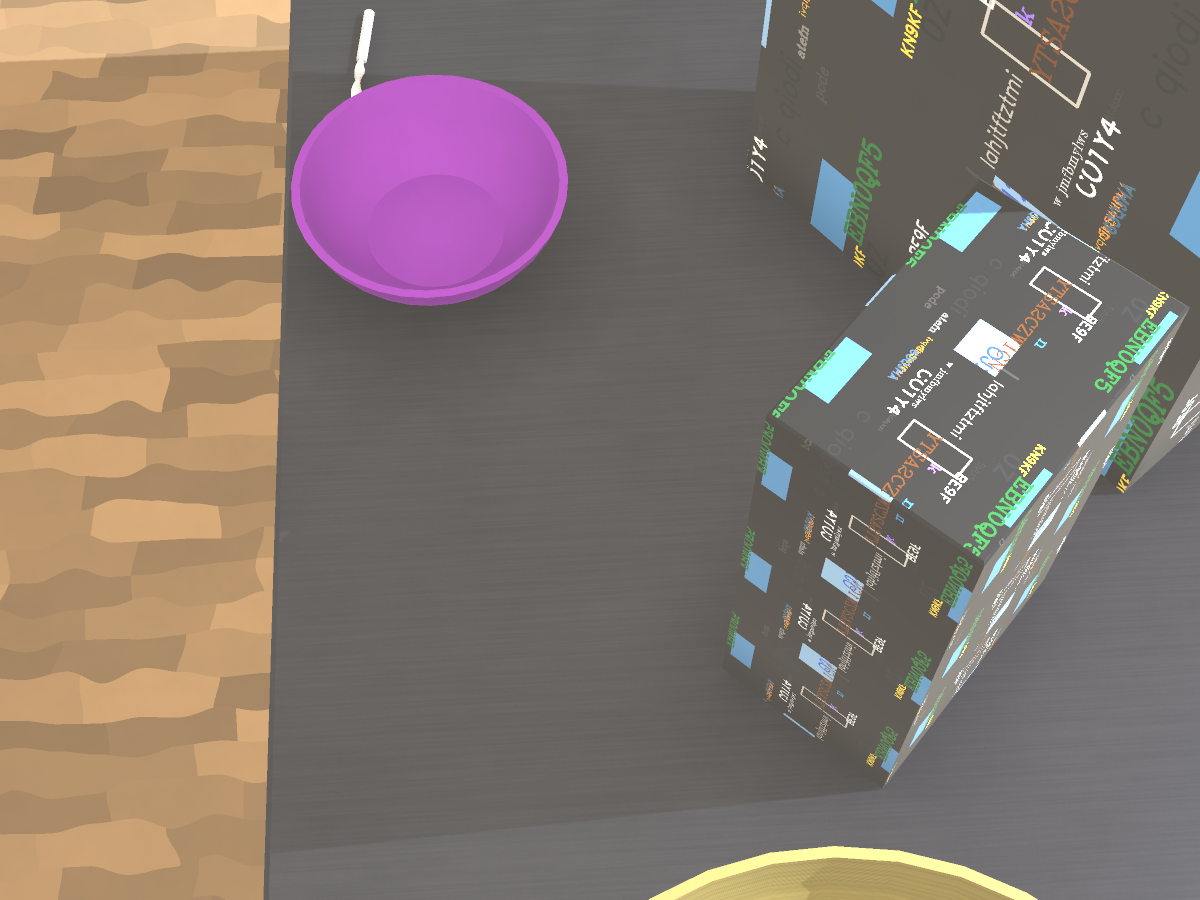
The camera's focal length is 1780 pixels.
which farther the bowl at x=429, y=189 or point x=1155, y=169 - the bowl at x=429, y=189
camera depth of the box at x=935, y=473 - 0.419m
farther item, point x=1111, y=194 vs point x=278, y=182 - point x=278, y=182
